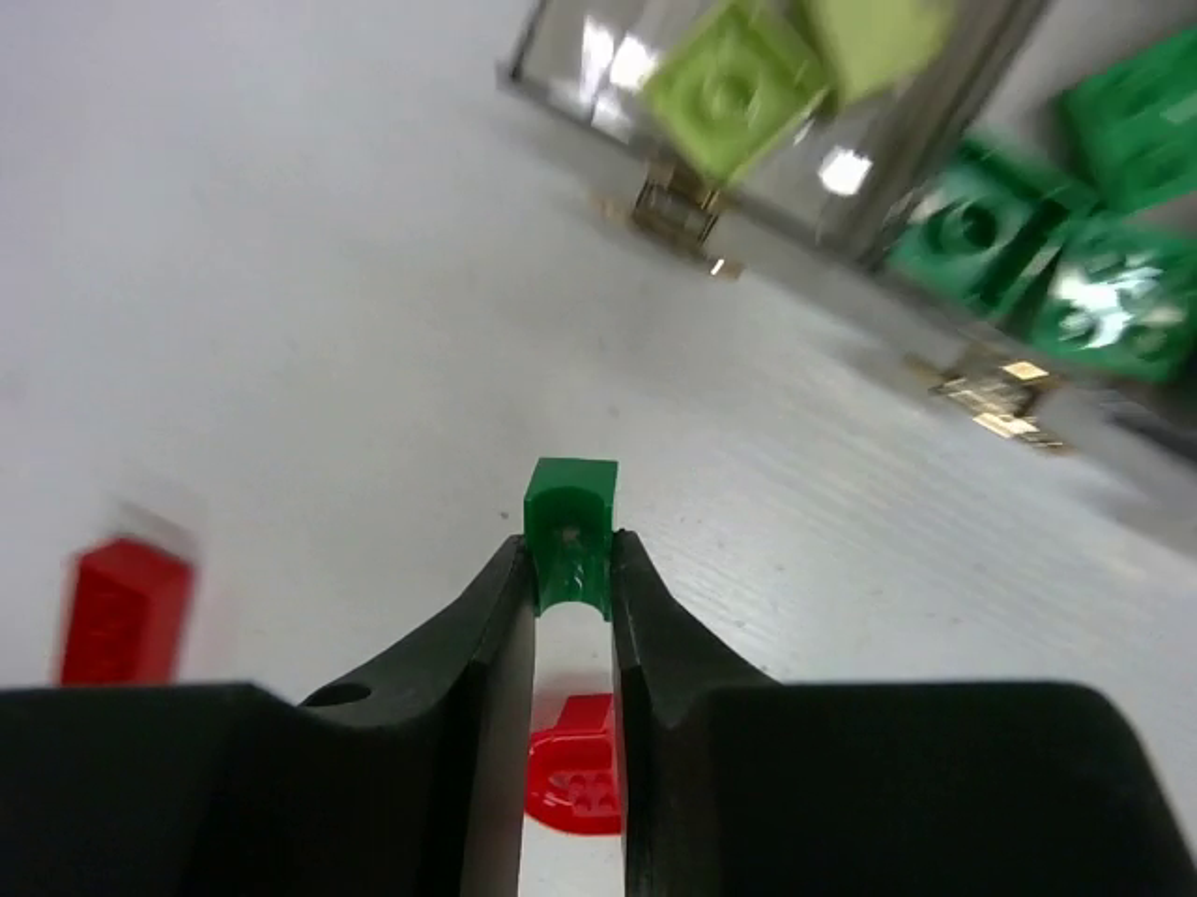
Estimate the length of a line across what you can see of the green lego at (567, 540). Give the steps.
Physical size ≈ 2.8 cm
Opposite edges: (565, 600), (571, 460)
Apparent size = √((571 − 565)² + (600 − 460)²) = 140 px
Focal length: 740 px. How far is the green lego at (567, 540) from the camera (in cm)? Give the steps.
Depth = focal length × physical size / apparent size = 740 × 2.8 / 140 = 14.8 cm
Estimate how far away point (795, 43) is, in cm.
16.3
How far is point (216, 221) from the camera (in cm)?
22.6
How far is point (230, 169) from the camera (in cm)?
22.0
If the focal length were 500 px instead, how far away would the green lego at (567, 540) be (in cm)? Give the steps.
Depth = focal length × physical size / apparent size = 500 × 2.8 / 140 = 10.0 cm
